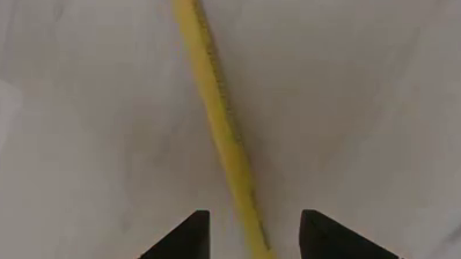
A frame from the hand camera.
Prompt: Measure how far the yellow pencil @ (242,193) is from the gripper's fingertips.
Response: The yellow pencil @ (242,193) lies roughly 15mm from the fingertips.

